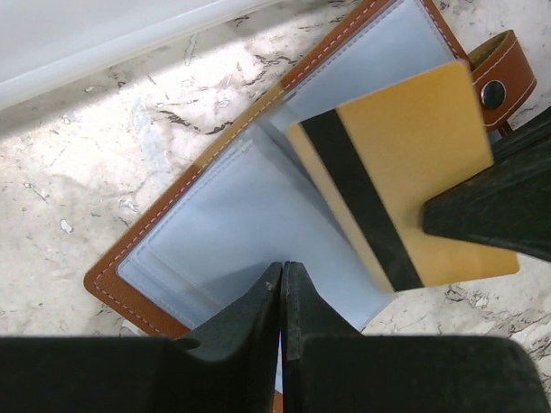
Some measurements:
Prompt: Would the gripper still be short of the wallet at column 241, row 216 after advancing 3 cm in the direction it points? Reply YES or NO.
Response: NO

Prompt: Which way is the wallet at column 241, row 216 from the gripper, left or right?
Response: Easy: left.

